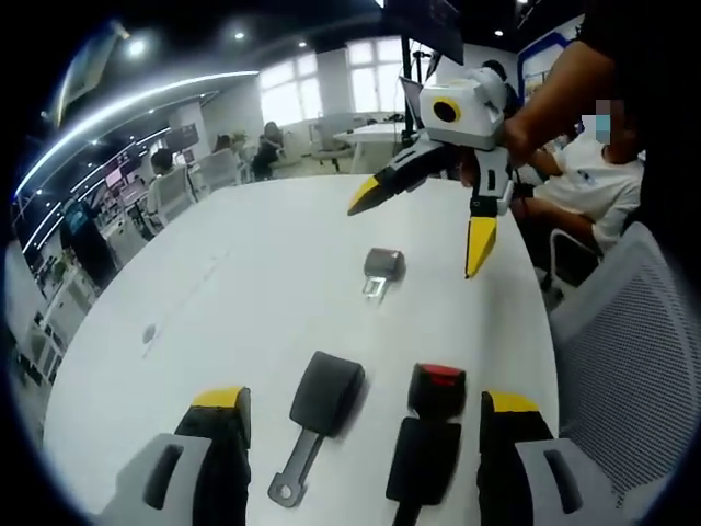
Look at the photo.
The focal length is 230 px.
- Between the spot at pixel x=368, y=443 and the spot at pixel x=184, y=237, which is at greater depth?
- The spot at pixel x=184, y=237.
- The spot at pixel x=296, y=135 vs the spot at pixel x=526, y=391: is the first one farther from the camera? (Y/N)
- Y.
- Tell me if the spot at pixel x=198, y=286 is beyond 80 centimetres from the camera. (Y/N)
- N.
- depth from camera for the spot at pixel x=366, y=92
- 339.7 centimetres.
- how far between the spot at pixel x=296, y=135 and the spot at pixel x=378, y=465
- 514.8 centimetres.
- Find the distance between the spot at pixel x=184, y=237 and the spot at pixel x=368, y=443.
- 72.2 centimetres.
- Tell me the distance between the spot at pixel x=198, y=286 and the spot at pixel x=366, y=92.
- 478.3 centimetres.
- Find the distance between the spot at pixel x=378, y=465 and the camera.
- 15.7 centimetres.
